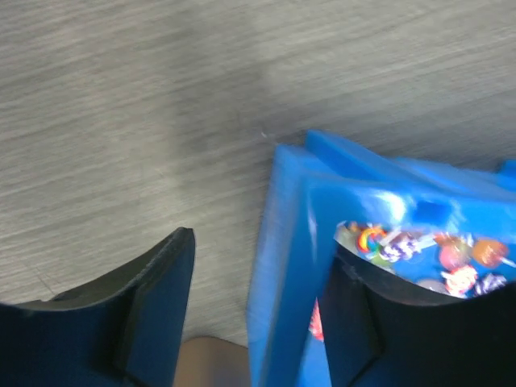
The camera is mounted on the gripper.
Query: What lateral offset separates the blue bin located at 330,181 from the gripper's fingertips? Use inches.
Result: 1.0 inches right
